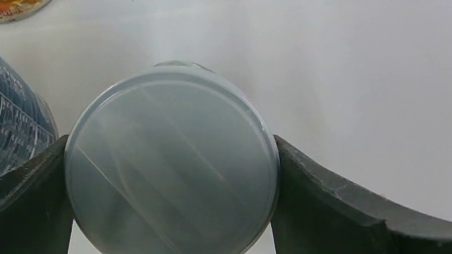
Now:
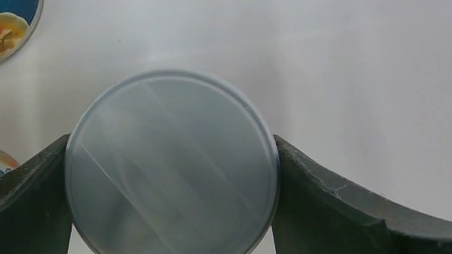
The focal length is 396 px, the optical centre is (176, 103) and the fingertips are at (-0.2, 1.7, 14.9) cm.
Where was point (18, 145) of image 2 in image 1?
[43, 87]
